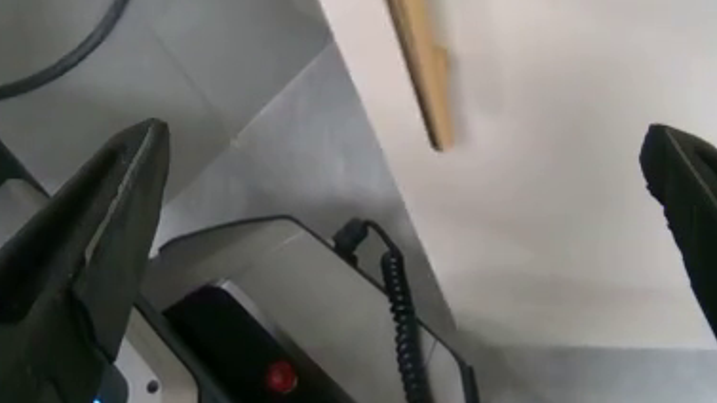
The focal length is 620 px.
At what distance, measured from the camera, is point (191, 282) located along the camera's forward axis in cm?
73.1

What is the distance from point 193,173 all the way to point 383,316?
44.2 centimetres

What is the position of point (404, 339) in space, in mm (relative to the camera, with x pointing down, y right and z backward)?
(166, 56, -771)

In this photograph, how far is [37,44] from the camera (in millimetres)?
739

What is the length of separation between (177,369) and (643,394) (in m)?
0.516

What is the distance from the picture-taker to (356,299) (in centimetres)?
78.2

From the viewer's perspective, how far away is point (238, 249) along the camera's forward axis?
756mm

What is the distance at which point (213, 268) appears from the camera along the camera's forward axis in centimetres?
73.7

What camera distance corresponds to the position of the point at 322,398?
2.193 feet

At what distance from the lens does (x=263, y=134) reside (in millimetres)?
1021

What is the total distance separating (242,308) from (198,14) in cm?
42.9

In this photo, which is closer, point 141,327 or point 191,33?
point 141,327

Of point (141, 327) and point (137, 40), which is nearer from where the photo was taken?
point (141, 327)

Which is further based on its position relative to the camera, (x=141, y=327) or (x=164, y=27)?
(x=164, y=27)

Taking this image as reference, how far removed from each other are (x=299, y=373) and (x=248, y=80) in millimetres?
513

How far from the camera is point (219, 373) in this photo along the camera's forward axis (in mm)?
665

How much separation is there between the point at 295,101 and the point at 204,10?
0.215m

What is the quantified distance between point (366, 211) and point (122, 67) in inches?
15.50

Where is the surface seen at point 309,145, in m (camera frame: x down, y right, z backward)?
(-0.089, -0.078, -0.983)

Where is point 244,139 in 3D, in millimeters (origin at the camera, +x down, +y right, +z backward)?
(-103, -188, -1030)

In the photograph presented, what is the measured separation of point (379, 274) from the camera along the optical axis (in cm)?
84.8
